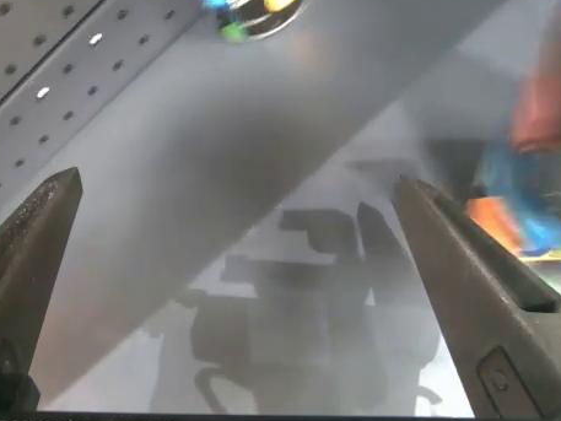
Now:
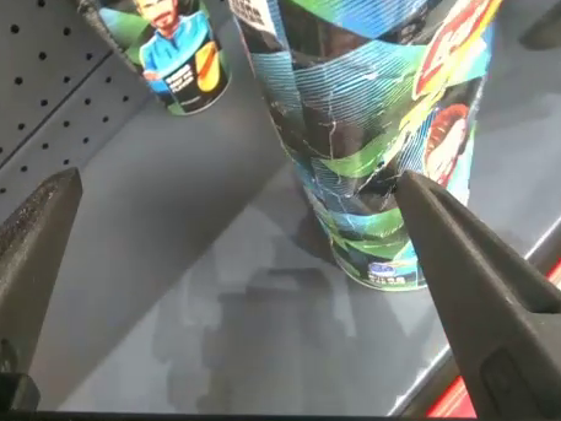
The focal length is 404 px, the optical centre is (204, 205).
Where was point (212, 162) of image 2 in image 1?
[277, 105]
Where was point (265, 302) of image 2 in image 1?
[338, 294]
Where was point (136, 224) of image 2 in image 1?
[174, 175]
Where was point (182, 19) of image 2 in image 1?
out of view
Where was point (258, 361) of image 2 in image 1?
[323, 369]
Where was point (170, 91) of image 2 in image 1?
[227, 7]
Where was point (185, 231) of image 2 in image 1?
[236, 190]
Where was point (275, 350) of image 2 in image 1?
[347, 358]
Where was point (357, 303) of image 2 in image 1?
hidden
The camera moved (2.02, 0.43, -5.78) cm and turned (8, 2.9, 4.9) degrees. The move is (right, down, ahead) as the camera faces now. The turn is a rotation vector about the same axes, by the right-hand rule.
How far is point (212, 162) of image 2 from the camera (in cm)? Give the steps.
Same point in image 1: (277, 105)
Lens distortion: small
Without the rotation = (277, 105) rotated by (-8, -2.9, -4.9) degrees = (248, 159)
Parallax in x = 248 − 212 = 36 px
Pixels from centre = 248 − 204 = 44 px
Depth = (focal length × move right − pixels from centre × move ahead) ÷ parallax = (404 × 2.02 − 44 × (-5.78)) ÷ 36 = (816.08 − (-254.32)) ÷ 36 = 1070.4 ÷ 36 = 29.7 cm
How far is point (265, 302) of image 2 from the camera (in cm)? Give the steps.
Same point in image 1: (338, 294)
Lens distortion: small
Without the rotation = (338, 294) rotated by (-8, -2.9, -4.9) degrees = (330, 342)
Parallax in x = 330 − 265 = 65 px
Pixels from centre = 330 − 204 = 126 px
Depth = (focal length × move right − pixels from centre × move ahead) ÷ parallax = (404 × 2.02 − 126 × (-5.78)) ÷ 65 = (816.08 − (-728.28)) ÷ 65 = 1544.36 ÷ 65 = 23.8 cm
